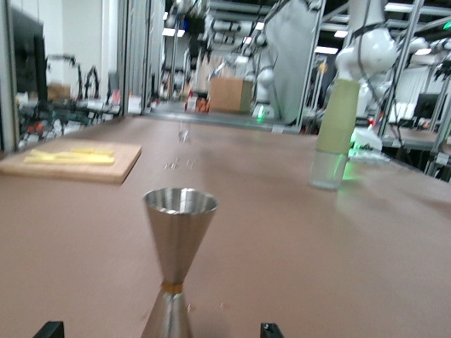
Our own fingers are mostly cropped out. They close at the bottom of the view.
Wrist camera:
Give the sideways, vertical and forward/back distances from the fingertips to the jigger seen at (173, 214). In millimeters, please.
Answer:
4 millimeters right, then 54 millimeters up, then 24 millimeters forward.
